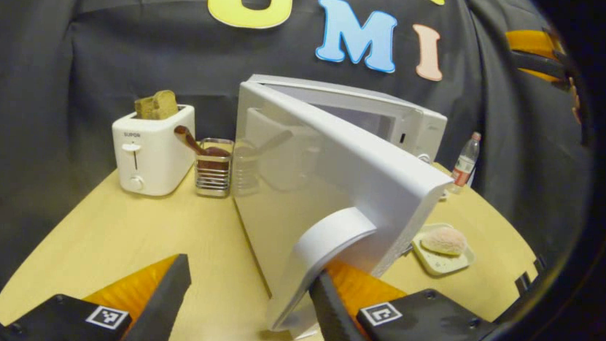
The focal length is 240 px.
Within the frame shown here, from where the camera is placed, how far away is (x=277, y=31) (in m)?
0.690

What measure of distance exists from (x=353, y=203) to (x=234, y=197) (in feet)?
1.245

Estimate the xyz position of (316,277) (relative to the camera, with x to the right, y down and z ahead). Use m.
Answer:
(0.012, 0.070, 0.123)

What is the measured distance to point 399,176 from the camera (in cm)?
11.1

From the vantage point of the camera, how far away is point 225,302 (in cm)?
25.1

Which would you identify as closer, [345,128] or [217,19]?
[345,128]

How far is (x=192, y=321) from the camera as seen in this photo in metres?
0.207

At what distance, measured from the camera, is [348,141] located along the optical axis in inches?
5.67

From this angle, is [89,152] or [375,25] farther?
[375,25]

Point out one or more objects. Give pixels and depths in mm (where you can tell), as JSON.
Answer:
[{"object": "white toaster", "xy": [152, 153], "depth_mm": 364}, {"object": "wire utensil holder", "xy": [214, 169]}, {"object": "white microwave", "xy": [396, 120], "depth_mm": 471}]

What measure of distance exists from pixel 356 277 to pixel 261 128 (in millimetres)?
220

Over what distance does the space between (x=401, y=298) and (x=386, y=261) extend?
40mm

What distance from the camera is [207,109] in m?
0.722

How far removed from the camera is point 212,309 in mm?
234

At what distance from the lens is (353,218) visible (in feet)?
0.421

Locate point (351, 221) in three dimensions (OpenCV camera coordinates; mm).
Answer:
(28, 32, 126)

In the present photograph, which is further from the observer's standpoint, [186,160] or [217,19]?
[217,19]

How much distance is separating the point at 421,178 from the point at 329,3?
94.2 centimetres
